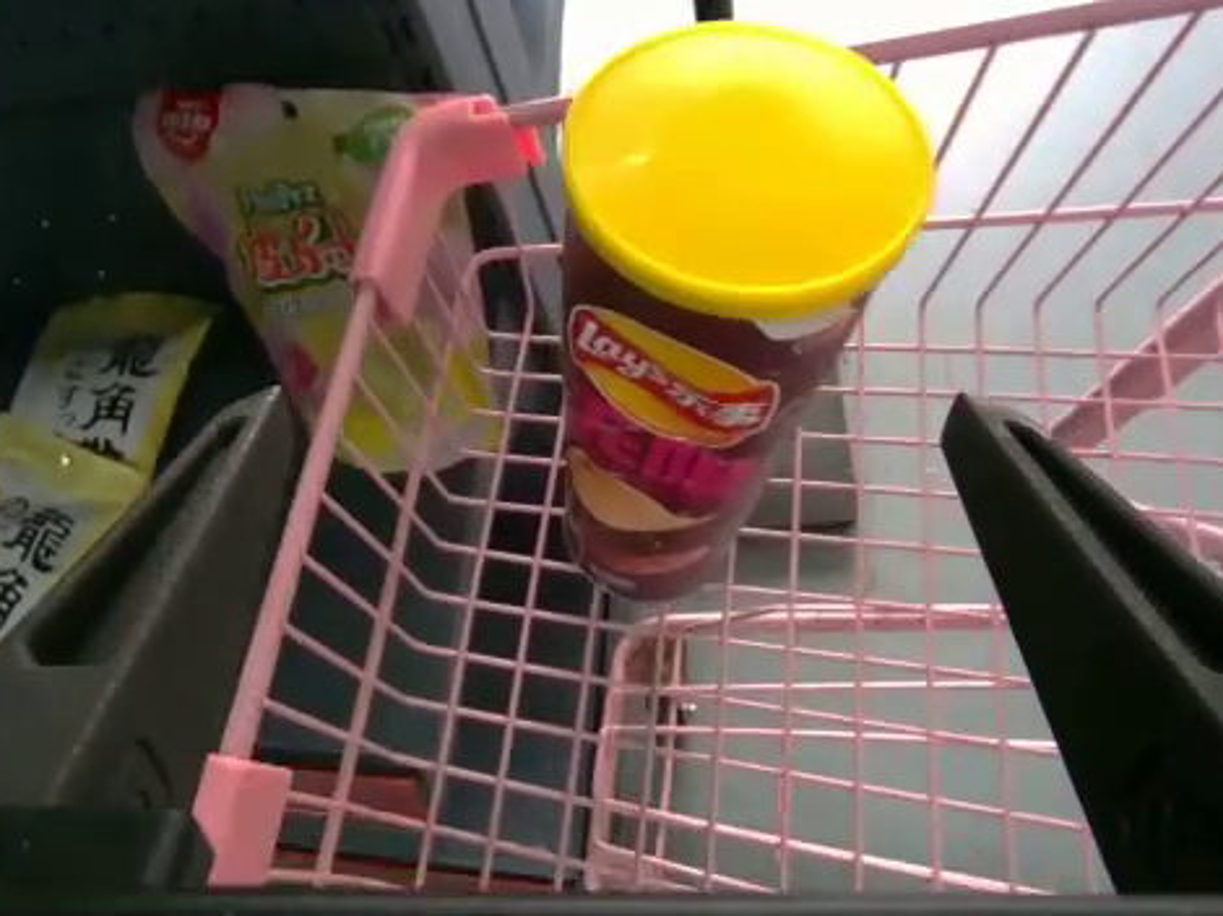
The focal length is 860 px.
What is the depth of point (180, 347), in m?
0.552
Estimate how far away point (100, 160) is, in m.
0.471
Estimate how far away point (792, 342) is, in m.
0.174
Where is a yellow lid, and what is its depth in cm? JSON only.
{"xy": [745, 139], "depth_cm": 17.4}
